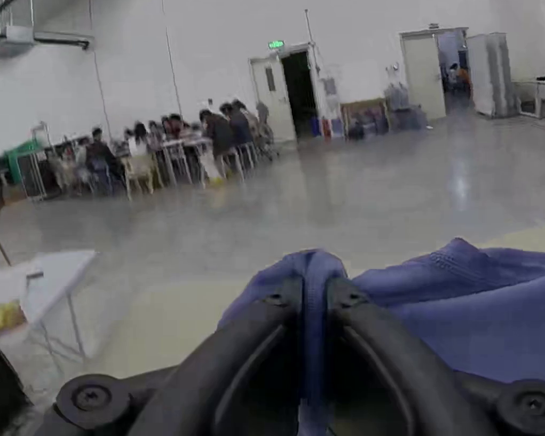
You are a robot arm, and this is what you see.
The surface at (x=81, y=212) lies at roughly 16.1 ft from the camera.
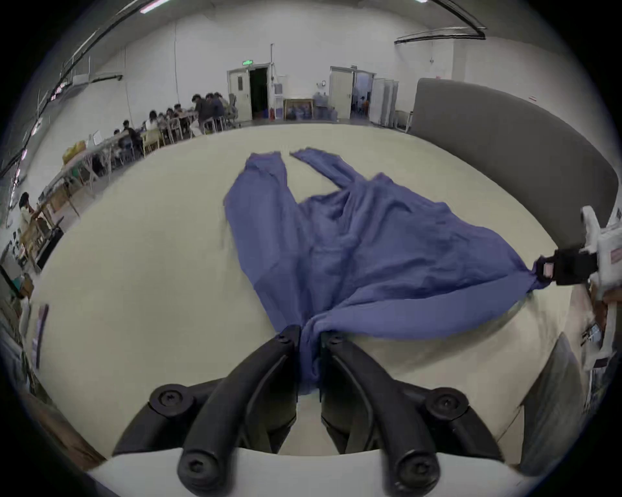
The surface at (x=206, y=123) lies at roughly 11.3 ft from the camera.
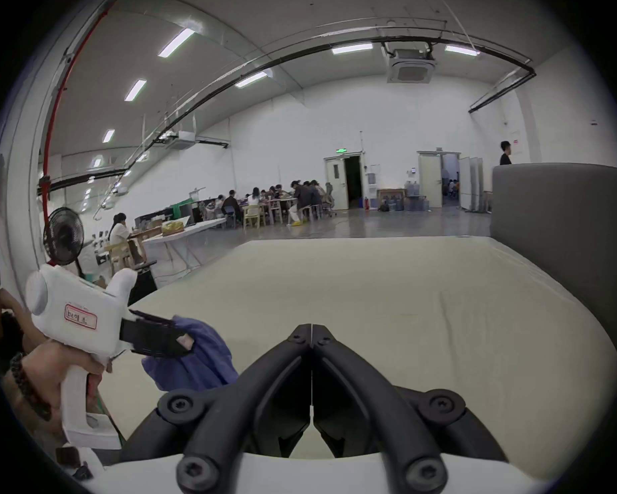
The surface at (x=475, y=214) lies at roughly 14.7 ft from the camera.
